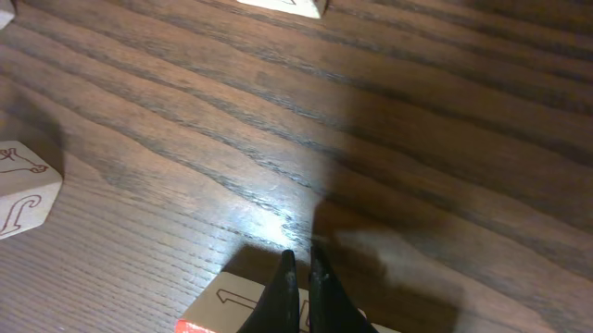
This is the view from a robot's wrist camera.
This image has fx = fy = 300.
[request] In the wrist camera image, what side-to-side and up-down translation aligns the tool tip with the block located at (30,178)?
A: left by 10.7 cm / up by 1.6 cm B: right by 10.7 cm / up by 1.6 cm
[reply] A
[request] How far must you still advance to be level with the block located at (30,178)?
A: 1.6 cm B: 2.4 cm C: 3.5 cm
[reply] C
